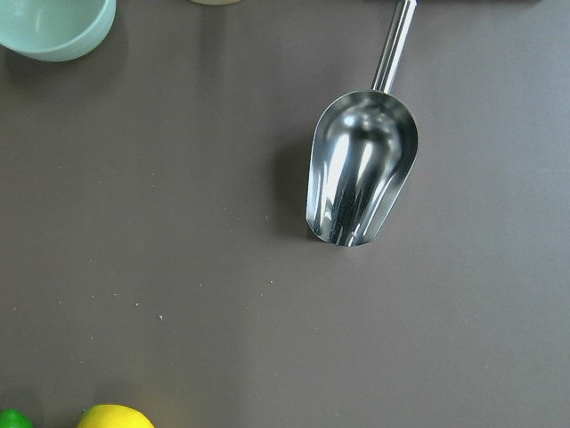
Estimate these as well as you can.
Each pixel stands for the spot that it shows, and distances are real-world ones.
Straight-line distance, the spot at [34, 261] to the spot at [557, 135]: 547 mm.
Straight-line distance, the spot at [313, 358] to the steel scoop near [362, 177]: 179 mm.
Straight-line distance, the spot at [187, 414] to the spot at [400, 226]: 272 mm.
